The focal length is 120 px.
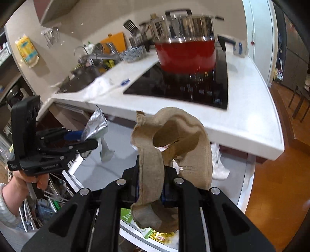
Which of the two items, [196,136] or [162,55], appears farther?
[162,55]

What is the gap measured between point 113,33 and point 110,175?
3.342ft

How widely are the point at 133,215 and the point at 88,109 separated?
0.515m

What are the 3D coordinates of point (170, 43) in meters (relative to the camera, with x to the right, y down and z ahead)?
(0.053, -0.225, 0.244)

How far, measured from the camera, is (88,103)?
1.309 feet

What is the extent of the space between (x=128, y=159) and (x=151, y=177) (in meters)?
0.278

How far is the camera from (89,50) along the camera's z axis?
0.857 m

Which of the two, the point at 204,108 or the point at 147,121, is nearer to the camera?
the point at 147,121

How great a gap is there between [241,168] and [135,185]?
11.66 inches

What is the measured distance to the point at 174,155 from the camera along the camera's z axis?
0.136 metres

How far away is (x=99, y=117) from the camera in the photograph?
0.200 metres

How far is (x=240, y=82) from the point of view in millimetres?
252

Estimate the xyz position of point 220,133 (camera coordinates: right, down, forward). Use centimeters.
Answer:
(13.0, 0.4, 18.9)

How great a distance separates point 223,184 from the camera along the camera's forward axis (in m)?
0.223

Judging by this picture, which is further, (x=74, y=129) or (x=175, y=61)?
(x=74, y=129)

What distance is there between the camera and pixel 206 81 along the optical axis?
0.281 m

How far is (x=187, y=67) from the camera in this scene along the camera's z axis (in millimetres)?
282
